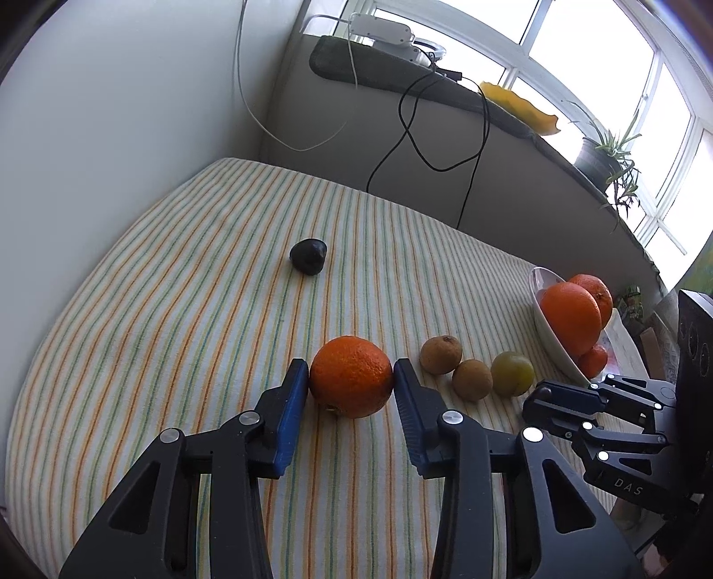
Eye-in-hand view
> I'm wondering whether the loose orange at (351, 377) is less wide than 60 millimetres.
yes
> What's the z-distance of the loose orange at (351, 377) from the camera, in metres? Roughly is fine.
0.10 metres
